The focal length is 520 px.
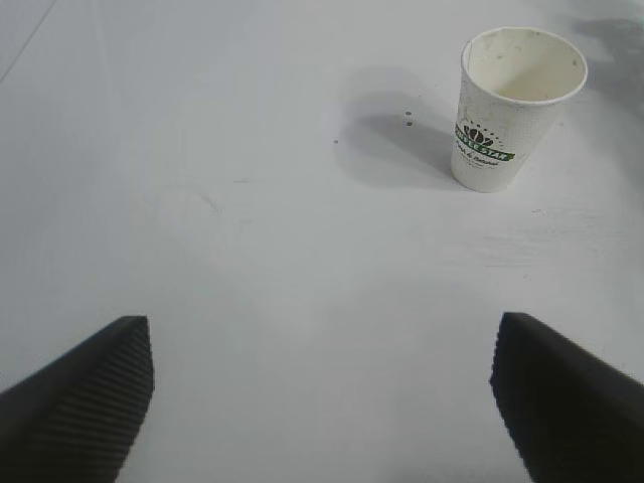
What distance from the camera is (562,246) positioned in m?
0.418

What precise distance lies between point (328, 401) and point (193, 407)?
90 mm

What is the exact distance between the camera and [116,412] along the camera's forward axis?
0.103 meters

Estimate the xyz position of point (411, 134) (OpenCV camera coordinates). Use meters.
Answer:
(0.077, -0.087, 0.487)

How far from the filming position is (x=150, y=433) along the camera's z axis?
0.338 metres

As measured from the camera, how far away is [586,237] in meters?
0.422

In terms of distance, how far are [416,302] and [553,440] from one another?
0.294m

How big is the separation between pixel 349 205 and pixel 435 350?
0.140m

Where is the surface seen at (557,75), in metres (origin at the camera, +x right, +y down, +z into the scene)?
(0.169, -0.111, 0.385)

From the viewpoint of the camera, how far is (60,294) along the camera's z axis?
0.393 m

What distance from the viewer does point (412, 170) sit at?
46.3 cm

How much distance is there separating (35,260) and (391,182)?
0.970ft

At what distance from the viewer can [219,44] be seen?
1.827ft

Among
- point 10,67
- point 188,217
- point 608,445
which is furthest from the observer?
point 10,67

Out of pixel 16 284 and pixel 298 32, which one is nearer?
pixel 16 284

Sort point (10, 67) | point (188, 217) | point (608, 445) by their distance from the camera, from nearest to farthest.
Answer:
point (608, 445), point (188, 217), point (10, 67)

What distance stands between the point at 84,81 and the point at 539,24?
1.603 feet

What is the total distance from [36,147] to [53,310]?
0.567 ft

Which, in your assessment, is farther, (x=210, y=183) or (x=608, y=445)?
(x=210, y=183)

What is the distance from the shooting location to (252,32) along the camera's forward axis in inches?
22.36

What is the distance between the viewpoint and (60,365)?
0.094 metres

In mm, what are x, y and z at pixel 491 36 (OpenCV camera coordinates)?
(120, -140, 383)
